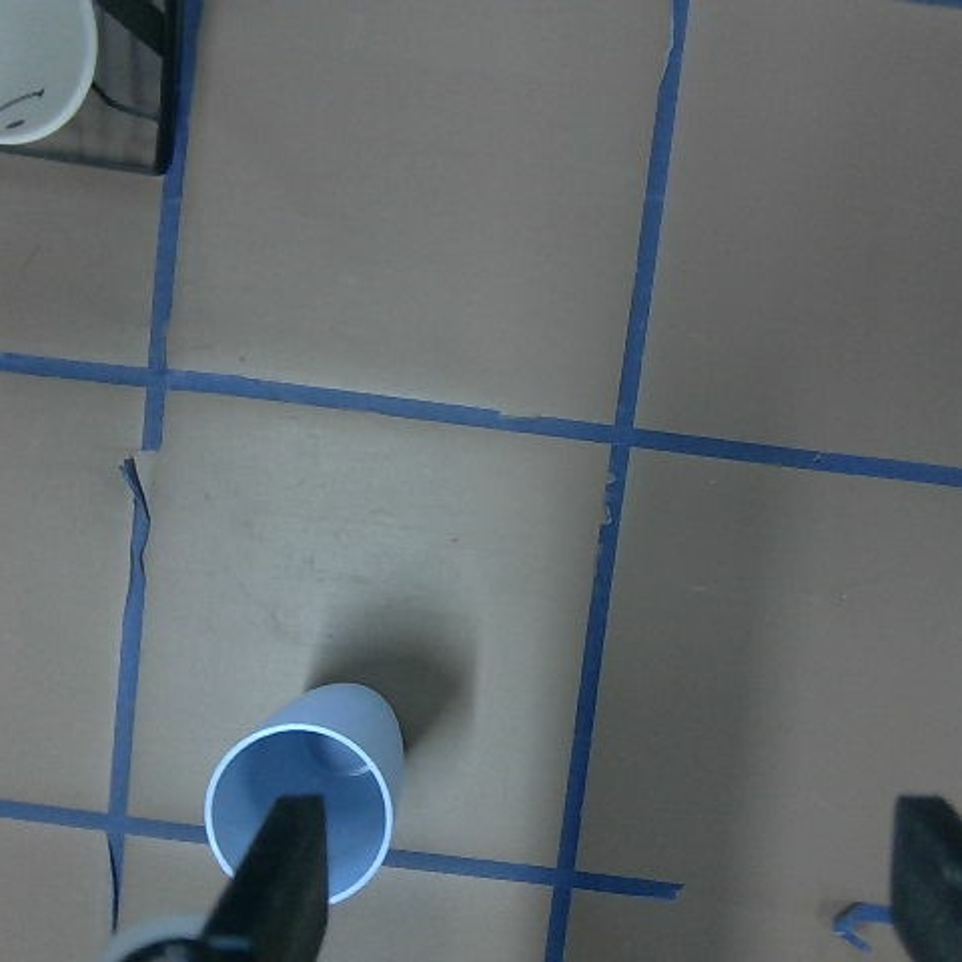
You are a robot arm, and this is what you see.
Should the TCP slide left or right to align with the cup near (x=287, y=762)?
Left.
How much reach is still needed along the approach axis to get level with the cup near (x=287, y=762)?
Approx. 290 millimetres.
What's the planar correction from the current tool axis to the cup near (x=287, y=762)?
Left by 136 millimetres, down by 114 millimetres.
